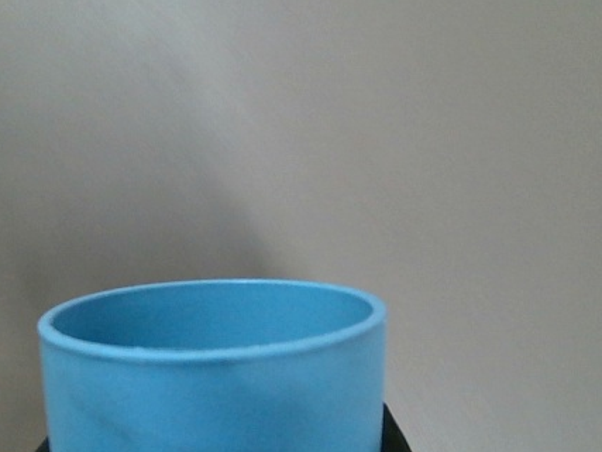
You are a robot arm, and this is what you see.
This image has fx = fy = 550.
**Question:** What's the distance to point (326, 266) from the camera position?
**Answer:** 9.0 inches

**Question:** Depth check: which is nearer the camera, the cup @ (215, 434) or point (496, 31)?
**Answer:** the cup @ (215, 434)

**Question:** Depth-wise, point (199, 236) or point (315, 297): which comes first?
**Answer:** point (315, 297)

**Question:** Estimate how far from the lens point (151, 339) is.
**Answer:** 5.9 inches

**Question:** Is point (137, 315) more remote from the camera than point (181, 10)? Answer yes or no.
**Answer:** no

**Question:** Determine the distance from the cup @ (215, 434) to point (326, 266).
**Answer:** 5.6 inches

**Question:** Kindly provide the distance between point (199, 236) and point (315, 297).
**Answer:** 3.5 inches

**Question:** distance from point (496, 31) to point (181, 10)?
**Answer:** 5.8 inches

